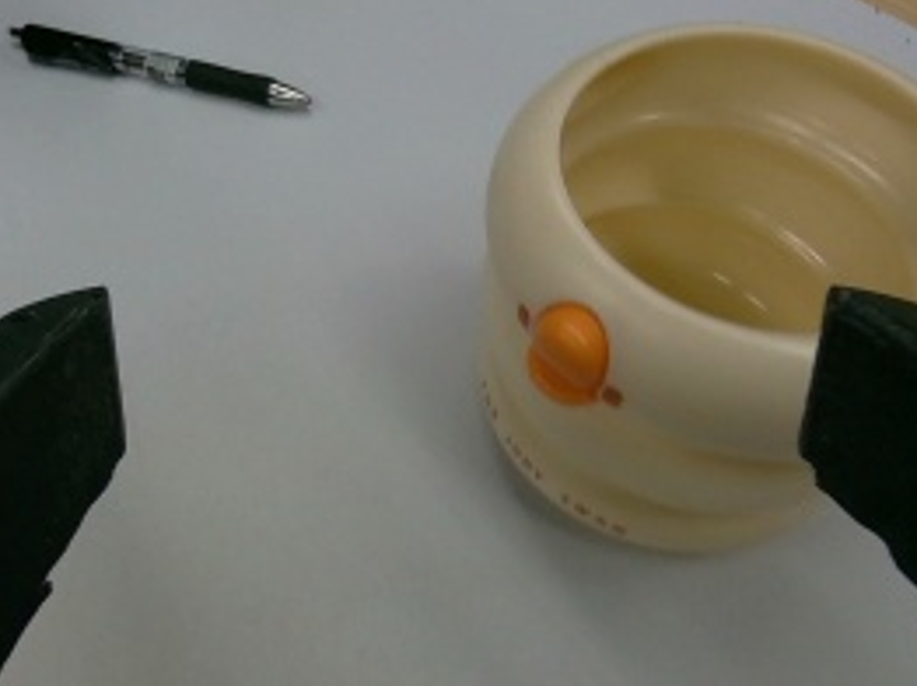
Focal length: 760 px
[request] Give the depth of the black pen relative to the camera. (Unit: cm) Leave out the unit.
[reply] 32.6
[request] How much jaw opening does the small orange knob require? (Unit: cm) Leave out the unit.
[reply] 1.5
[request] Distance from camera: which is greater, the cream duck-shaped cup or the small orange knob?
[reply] cream duck-shaped cup
